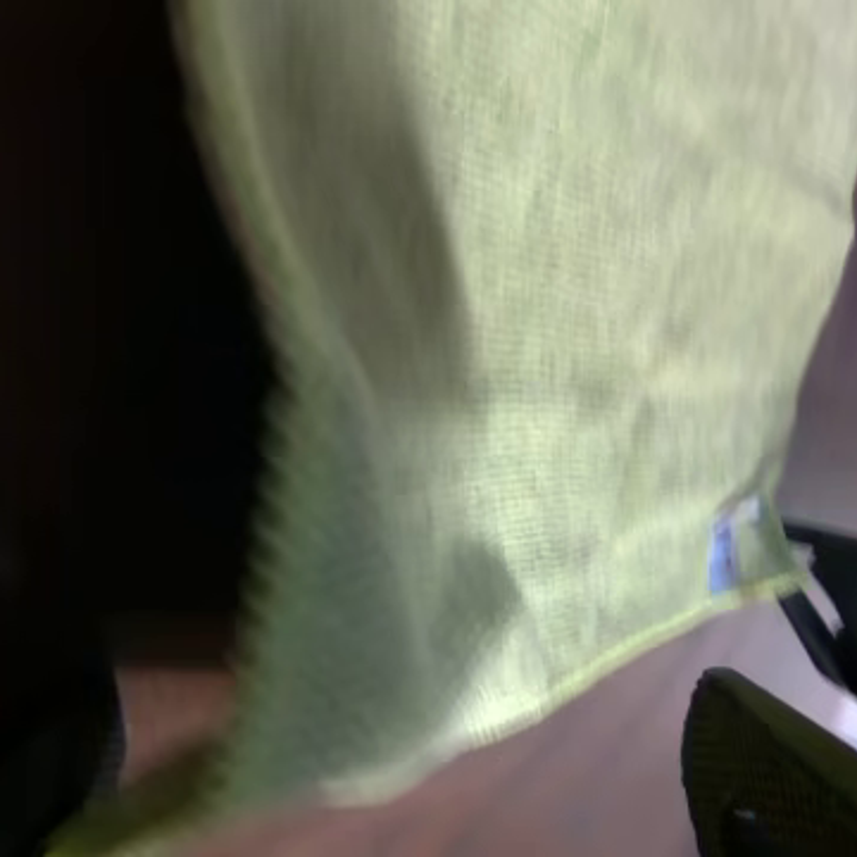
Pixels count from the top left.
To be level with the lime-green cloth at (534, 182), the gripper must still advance 6.5 cm.
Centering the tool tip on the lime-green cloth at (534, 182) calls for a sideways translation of 2.5 cm right.
